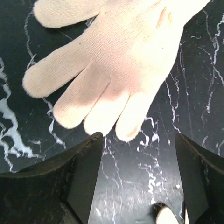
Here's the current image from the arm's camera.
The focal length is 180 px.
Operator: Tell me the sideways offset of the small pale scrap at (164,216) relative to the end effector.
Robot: Around 0.032 m right.
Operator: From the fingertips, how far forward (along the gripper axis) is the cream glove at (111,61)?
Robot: 0.081 m.
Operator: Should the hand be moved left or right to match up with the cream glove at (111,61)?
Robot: Left for the cream glove at (111,61).
